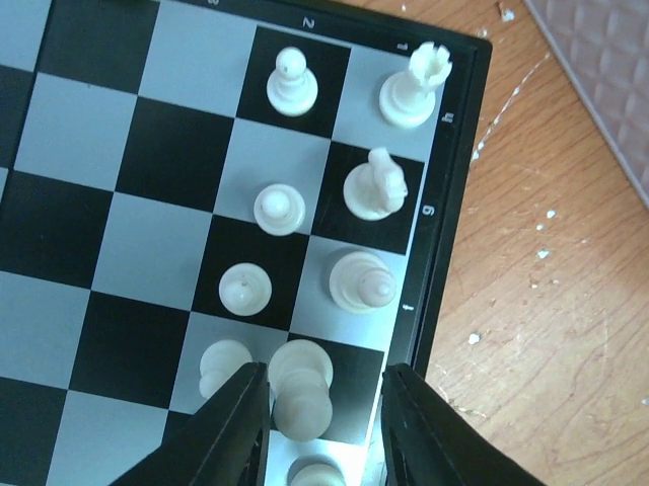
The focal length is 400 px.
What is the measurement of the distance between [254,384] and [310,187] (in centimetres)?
6.5

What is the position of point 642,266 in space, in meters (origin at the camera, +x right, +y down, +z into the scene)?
(0.123, 0.009, 0.151)

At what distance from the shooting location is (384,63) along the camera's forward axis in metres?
0.130

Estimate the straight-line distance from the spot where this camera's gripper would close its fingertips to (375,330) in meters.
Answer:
0.037

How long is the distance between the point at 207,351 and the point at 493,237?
109mm

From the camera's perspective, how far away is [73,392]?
12.2cm

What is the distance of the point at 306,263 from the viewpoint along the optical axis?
0.127 m

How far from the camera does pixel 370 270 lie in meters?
0.116

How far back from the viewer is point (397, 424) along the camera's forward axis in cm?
8.7

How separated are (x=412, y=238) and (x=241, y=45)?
8.3 cm

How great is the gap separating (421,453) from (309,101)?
0.100 m

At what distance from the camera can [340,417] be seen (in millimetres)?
126

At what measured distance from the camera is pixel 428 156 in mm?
130

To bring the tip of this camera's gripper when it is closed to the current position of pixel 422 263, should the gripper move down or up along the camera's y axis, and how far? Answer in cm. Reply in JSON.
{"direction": "up", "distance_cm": 2.8}

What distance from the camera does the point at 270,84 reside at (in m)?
0.123

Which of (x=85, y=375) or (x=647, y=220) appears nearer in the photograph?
(x=85, y=375)

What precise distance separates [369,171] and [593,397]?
12.5 cm

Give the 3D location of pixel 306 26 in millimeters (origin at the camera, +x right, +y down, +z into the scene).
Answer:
(-5, -71, 128)

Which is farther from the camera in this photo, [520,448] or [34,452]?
[520,448]

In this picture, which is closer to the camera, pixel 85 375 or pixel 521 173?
pixel 85 375

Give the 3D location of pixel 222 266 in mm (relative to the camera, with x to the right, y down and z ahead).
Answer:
(-31, 7, 125)

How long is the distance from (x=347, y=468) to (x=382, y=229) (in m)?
0.078

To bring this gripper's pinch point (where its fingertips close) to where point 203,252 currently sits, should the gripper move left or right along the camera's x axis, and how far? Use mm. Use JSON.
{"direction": "left", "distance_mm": 38}

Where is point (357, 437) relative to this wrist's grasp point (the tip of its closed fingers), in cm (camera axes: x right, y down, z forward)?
(1.0, 2.7, 3.1)

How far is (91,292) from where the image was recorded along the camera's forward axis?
0.123 meters
